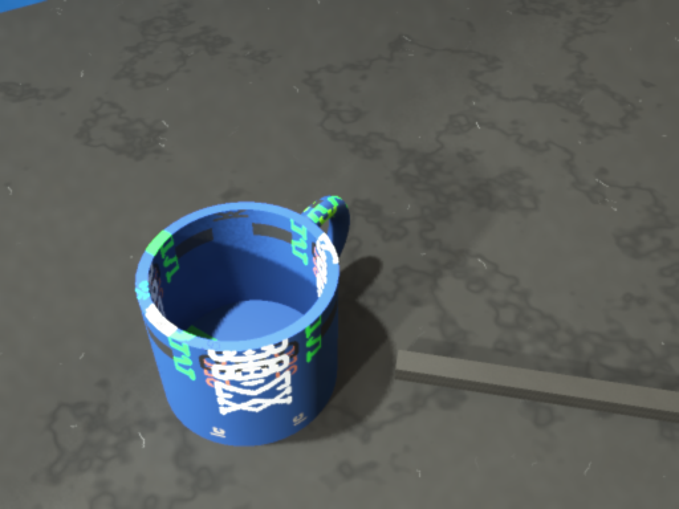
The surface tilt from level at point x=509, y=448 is 0 degrees.
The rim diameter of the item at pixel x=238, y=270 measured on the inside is 0.070 m.
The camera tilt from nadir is 44 degrees.
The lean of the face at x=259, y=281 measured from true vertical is 0 degrees.
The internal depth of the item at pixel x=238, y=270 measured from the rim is 0.060 m.
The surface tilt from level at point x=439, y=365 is 0 degrees.
